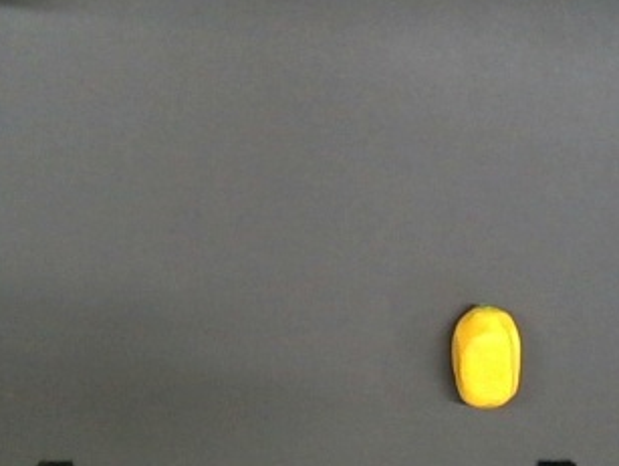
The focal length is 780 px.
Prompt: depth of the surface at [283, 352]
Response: 62.8 centimeters

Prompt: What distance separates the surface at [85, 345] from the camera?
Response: 63.3 centimeters

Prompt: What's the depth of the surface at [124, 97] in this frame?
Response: 60.1 centimeters

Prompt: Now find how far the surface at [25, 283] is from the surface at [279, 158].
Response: 22.5 centimeters

